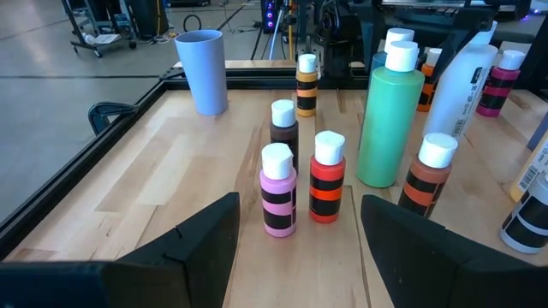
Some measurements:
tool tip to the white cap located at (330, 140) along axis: 0.14 m
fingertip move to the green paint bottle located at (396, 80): right by 0.10 m, up by 0.03 m and forward by 0.17 m
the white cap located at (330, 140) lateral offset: right by 0.04 m
